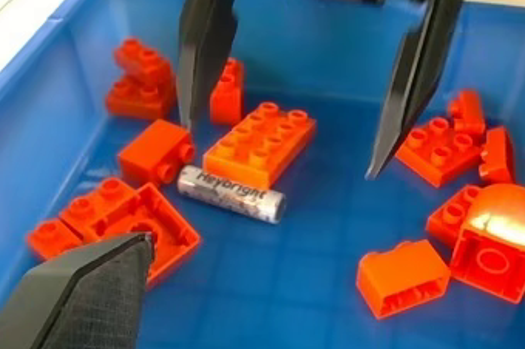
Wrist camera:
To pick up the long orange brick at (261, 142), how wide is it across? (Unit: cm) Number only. 3.0
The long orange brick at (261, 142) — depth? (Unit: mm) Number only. 266
